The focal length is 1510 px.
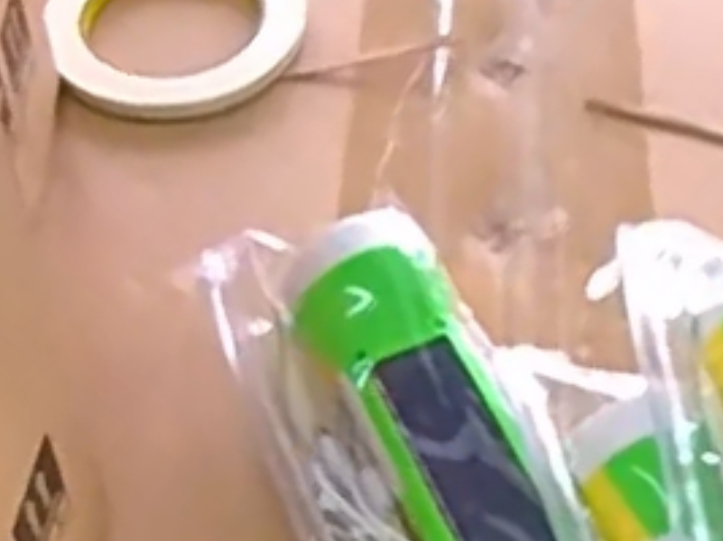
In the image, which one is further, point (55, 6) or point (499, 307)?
point (55, 6)

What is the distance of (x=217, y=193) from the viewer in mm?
591

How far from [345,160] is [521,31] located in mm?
103

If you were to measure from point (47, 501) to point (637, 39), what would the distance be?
333mm

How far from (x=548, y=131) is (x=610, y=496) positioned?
198 millimetres

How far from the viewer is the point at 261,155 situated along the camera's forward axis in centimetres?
60.7

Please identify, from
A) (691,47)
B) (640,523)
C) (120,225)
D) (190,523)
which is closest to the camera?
(640,523)

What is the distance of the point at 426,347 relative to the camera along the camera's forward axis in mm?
481

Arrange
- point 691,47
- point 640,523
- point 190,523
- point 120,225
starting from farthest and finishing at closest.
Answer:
1. point 691,47
2. point 120,225
3. point 190,523
4. point 640,523

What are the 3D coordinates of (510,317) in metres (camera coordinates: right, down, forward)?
(0.053, 0.017, 0.537)

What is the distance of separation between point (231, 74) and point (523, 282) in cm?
16.5

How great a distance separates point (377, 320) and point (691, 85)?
0.205 meters

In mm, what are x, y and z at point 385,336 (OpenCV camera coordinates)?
(8, 21, 484)

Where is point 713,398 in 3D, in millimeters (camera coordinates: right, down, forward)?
(101, 37, 438)

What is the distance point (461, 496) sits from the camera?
0.452 meters

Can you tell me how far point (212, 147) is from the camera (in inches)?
24.11

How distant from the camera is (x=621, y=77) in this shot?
2.022 ft

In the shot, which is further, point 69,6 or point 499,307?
point 69,6

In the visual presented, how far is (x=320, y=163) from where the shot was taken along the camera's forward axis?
0.601m

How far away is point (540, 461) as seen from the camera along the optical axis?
45.0 centimetres

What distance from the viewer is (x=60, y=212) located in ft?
1.885

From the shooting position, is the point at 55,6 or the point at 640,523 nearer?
the point at 640,523

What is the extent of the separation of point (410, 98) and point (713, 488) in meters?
0.251
